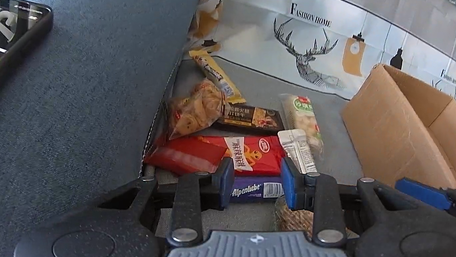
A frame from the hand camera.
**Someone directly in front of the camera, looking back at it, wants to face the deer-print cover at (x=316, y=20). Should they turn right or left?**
left

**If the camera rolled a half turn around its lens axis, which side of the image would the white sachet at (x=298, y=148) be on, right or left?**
left

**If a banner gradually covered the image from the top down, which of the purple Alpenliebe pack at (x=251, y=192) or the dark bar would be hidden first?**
the dark bar

